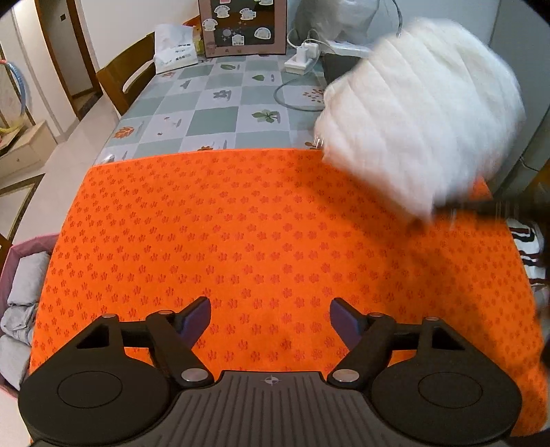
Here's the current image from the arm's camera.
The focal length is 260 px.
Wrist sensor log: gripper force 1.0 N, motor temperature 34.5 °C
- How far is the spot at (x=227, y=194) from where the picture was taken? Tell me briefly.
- Roughly 36.0 cm from the viewpoint.
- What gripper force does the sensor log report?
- 1.0 N
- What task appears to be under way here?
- Someone seems to be moving or laying out a soft white item over the table.
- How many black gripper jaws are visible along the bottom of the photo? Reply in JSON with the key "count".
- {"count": 2}
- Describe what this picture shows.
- A black two-jawed gripper faces a table with an orange patterned cover and a checked cloth behind it, while a blurred white item is at the upper right.
